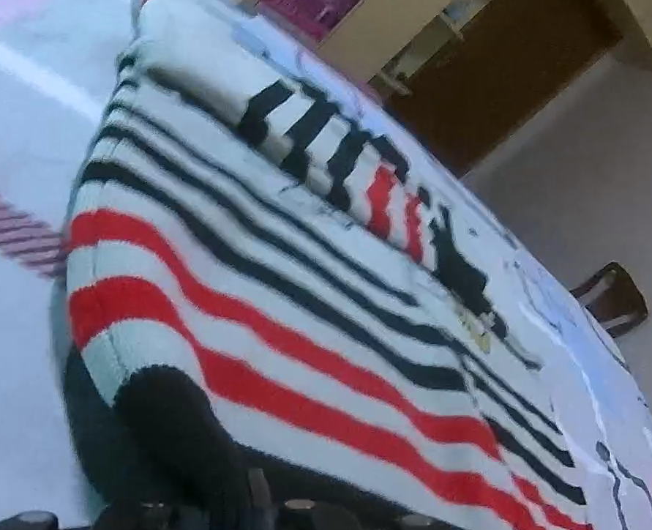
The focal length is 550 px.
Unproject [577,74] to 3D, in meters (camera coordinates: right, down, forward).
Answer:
(1.555, -1.172, 2.860)

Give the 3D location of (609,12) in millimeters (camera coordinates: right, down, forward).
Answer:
(1676, -1467, 2519)

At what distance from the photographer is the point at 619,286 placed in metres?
2.150

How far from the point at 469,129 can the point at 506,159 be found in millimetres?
285

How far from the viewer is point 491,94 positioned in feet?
9.609

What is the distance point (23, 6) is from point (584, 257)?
2578 mm

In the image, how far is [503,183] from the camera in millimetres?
3030

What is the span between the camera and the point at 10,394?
11.4 cm

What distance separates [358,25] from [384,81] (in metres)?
0.388

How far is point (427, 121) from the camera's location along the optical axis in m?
3.020

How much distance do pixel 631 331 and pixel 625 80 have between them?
4.855ft

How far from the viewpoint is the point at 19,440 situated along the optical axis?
0.359 ft

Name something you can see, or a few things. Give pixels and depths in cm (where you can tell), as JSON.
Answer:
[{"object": "small knitted sweater", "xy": [278, 263]}, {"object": "striped sleeve", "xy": [336, 146]}, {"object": "dark chair", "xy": [615, 293], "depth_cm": 215.7}]

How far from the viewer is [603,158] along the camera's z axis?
2.537m

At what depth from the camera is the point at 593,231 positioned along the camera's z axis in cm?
241.5
